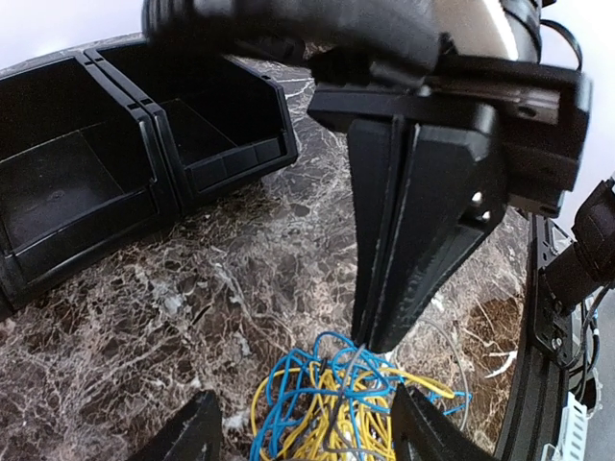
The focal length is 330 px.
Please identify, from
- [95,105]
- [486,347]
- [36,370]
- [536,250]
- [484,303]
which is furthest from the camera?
[536,250]

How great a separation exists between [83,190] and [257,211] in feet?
0.47

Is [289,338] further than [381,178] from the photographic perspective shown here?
Yes

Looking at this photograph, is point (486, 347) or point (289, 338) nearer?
point (289, 338)

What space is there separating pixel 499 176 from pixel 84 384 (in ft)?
0.70

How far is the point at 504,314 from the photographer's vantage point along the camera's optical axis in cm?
27.2

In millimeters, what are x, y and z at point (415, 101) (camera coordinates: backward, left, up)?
(-90, -35, 39)

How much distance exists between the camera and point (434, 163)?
3.34 inches

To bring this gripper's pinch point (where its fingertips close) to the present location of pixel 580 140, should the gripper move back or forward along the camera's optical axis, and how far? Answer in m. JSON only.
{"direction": "back", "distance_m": 0.027}

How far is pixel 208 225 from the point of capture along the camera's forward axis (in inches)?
9.38

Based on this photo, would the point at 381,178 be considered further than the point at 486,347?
No

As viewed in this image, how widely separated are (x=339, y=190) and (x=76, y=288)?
239mm

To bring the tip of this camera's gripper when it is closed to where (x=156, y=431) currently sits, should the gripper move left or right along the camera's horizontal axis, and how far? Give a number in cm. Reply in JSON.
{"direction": "left", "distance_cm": 7.7}

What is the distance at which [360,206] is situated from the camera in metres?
0.11

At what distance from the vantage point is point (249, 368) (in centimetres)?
17.9

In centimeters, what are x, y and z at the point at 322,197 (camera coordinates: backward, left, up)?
(-29.9, -2.1, 3.1)

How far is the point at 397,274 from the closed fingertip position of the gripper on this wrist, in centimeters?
5.0

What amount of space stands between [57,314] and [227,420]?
0.389ft

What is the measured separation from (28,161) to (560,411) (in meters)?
0.54

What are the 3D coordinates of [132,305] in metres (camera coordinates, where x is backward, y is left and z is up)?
(-0.180, 0.102, -0.045)

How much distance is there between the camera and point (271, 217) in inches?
10.38

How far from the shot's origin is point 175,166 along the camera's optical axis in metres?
0.19

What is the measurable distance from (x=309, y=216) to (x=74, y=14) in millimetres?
508

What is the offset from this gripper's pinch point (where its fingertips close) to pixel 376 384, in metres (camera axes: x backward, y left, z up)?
(-0.093, -0.045, -0.040)

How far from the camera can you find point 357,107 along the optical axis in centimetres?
10.5

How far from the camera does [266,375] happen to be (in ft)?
0.59

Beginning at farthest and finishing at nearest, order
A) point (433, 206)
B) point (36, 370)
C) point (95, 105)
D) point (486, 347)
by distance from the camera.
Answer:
1. point (486, 347)
2. point (95, 105)
3. point (36, 370)
4. point (433, 206)
